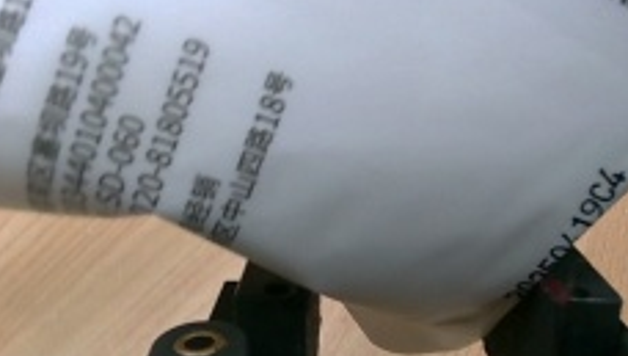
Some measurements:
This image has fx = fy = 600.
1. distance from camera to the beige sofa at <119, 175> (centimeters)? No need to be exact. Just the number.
no beige sofa in this image
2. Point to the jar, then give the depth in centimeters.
no jar in this image
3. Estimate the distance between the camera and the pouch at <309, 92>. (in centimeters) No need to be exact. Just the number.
5
